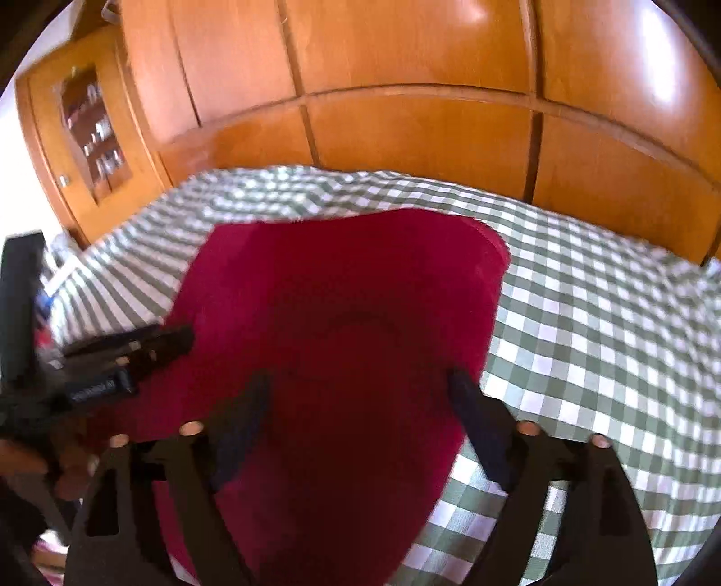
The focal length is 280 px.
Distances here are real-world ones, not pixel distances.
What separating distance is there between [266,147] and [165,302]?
382 mm

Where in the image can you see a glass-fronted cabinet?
(94, 135)

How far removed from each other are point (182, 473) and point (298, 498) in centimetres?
7.0

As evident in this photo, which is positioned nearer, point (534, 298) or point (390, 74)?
point (534, 298)

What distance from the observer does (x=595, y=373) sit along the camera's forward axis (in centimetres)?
14.6

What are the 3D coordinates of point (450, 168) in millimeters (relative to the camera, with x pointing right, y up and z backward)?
(131, 190, -360)

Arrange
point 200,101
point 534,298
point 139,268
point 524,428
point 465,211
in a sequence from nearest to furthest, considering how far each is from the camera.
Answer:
point 524,428 < point 534,298 < point 465,211 < point 139,268 < point 200,101

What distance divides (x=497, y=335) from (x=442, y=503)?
4.86 inches

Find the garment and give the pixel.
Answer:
(342, 293)

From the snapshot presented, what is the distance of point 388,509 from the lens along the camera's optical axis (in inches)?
3.62

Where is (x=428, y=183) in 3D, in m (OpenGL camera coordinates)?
(0.093, 0.161, -0.358)

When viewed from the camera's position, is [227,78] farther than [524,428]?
Yes

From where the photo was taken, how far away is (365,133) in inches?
15.04

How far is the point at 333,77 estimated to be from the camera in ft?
1.068

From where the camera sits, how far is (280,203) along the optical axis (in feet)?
1.244

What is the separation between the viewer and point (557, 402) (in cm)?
14.3

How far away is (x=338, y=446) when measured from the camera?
11.1 centimetres

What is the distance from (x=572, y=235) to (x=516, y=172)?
0.125 m

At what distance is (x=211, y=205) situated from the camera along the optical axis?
1.423ft
